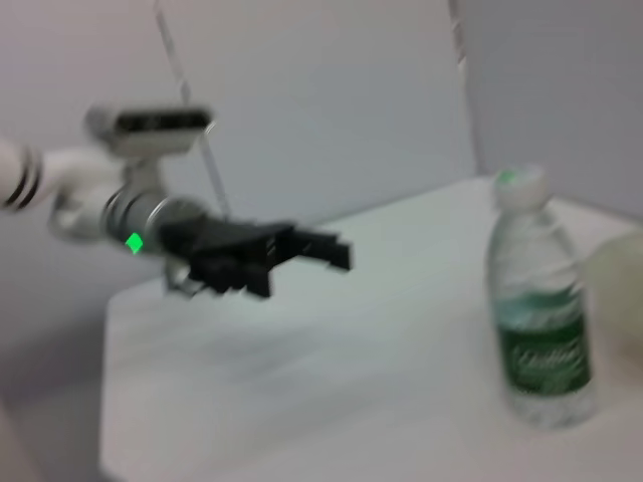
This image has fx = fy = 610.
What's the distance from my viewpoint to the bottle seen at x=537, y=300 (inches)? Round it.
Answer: The depth is 15in.
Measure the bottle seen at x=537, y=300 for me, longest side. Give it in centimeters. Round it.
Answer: Roughly 18cm at its longest.
